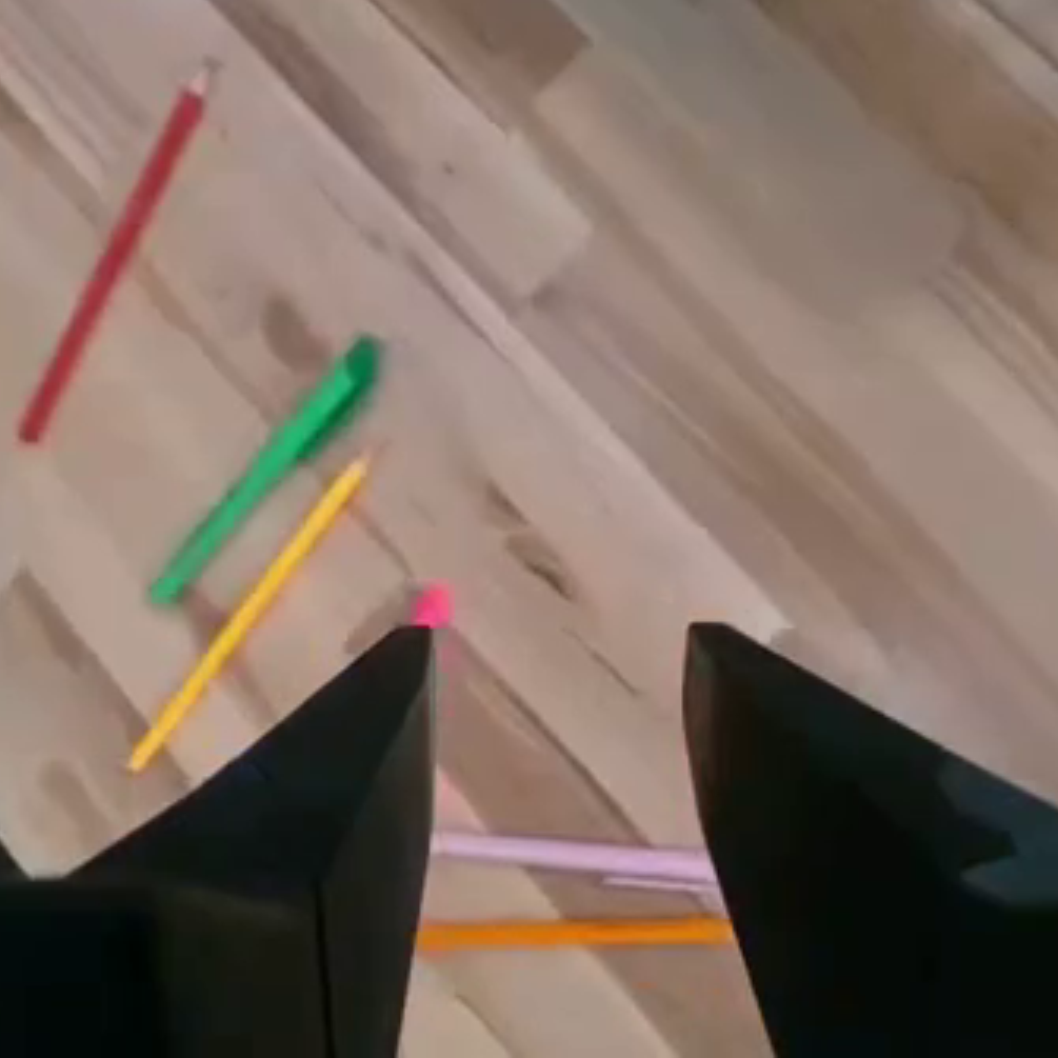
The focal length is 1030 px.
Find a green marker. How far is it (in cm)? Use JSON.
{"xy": [323, 412], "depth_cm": 38.2}
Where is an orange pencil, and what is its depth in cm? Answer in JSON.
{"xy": [702, 930], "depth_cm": 35.4}
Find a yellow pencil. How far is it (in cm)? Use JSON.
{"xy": [345, 484], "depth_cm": 38.6}
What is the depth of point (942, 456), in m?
0.331
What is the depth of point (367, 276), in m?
0.384
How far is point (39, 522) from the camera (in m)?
0.431
